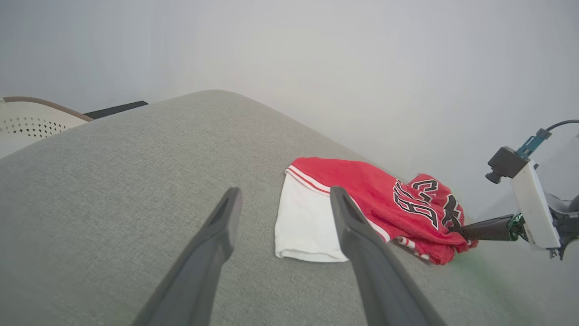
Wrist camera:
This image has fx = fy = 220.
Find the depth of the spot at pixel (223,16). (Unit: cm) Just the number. 73.6
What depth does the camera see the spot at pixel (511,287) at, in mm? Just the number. 321
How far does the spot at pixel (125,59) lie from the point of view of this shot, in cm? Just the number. 83.6
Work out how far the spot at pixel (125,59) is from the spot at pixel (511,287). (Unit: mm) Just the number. 1235
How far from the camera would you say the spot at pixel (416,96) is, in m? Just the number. 0.650
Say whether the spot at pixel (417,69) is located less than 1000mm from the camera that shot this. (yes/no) Yes
